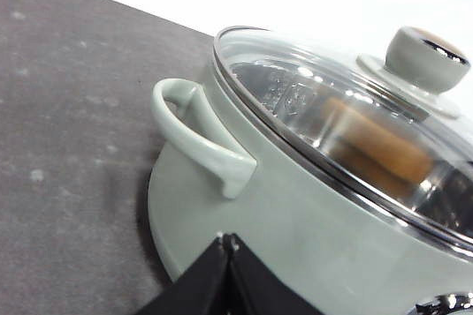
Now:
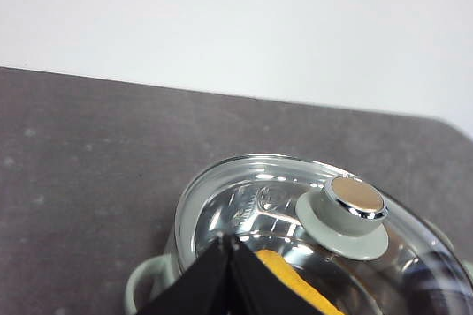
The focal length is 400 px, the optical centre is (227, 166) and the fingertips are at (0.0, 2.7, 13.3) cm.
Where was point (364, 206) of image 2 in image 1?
[450, 49]
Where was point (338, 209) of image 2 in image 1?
[421, 47]
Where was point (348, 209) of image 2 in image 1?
[435, 48]
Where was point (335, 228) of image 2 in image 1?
[407, 78]
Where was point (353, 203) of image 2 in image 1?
[438, 43]
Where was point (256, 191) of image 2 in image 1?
[286, 84]
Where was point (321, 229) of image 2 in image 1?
[390, 78]
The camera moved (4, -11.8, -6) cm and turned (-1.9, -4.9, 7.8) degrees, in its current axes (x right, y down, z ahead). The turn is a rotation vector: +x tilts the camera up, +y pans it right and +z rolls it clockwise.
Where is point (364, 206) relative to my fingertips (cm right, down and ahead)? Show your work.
Match in image 1: (450, 49)
Lens distortion: small
Corrected for the turn = (450, 49) rotated by (1.9, 4.9, -7.8) degrees = (480, -6)
Shift in y = -6 − 206 = -212 px
Pixels from centre = -6 − 166 = -172 px
Depth = (focal length × move down − pixels from centre × move ahead) ÷ shift = (400 × (-11.8) − (-172) × (-6)) ÷ (-212) = (-4720 − 1032) ÷ (-212) = -5752 ÷ (-212) = 27.1 cm
Right of the camera = (x − centre x) × depth ÷ focal length = (364 − 227) × 27.1 ÷ 400 = 9.3 cm
Down from the camera = (y − centre y) × depth ÷ focal length = (206 − 166) × 27.1 ÷ 400 = 2.7 cm
From the fingertips = (right, down, depth) − fingertips = (9.3, 2.7, 27.1) − (0.0, 2.7, 13.3) = (9.3, 0.0, 13.8) cm
If I closed now, would that point be between the fingertips? no
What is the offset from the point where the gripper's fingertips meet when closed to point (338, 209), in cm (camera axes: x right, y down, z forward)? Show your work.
Match in image 1: (421, 47)
Lens distortion: small
Corrected for the turn = (421, 47) rotated by (1.9, 4.9, -7.8) degrees = (447, -3)
Shift in y = -3 − 209 = -212 px
Pixels from centre = -3 − 166 = -169 px
Depth = (focal length × move down − pixels from centre × move ahead) ÷ shift = (400 × (-11.8) − (-169) × (-6)) ÷ (-212) = (-4720 − 1014) ÷ (-212) = -5734 ÷ (-212) = 27.0 cm
Right of the camera = (x − centre x) × depth ÷ focal length = (338 − 227) × 27.0 ÷ 400 = 7.5 cm
Down from the camera = (y − centre y) × depth ÷ focal length = (209 − 166) × 27.0 ÷ 400 = 2.9 cm
From the fingertips = (right, down, depth) − fingertips = (7.5, 2.9, 27.0) − (0.0, 2.7, 13.3) = (7.5, 0.2, 13.7) cm
If I closed now, would that point be between the fingertips? no
